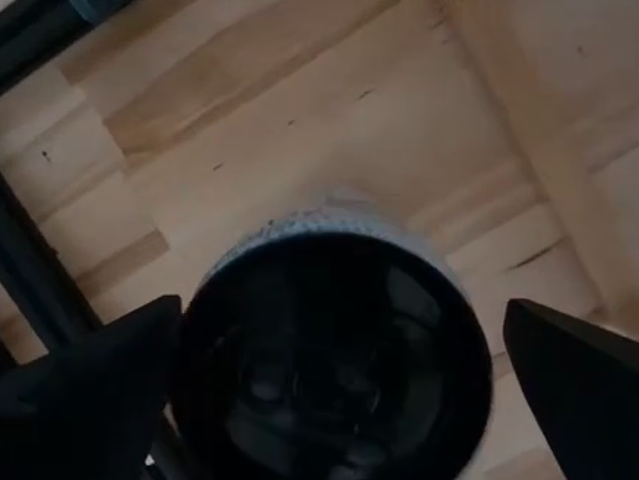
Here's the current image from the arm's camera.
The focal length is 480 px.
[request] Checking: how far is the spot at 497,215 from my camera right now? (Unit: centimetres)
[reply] Estimated at 22.7 cm.
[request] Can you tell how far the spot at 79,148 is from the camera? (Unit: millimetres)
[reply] Around 229 mm.
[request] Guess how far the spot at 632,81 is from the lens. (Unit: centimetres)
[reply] Close to 21.5 cm.
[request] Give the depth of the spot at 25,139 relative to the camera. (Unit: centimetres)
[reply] The camera is 22.9 cm from the spot at 25,139.
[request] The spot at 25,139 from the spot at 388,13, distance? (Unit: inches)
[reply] ~7.3 in
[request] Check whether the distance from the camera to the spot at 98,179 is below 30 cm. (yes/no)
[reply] Yes.
